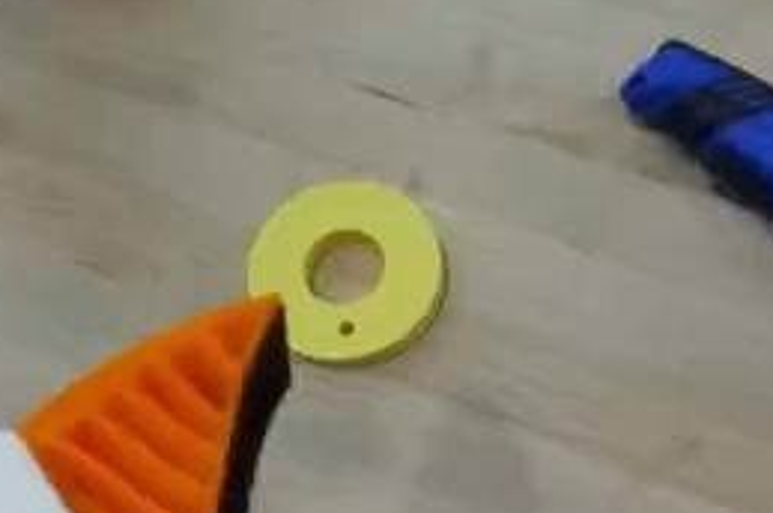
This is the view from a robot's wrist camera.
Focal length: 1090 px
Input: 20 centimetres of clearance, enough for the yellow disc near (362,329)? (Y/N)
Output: Y
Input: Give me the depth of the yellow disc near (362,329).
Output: Looks like 48.8 centimetres.
